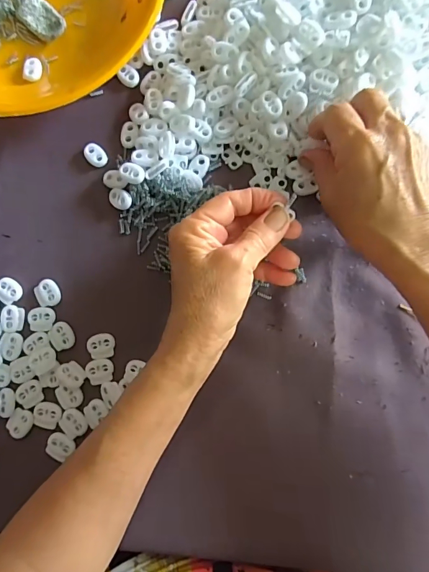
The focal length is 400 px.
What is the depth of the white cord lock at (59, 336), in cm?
31.6
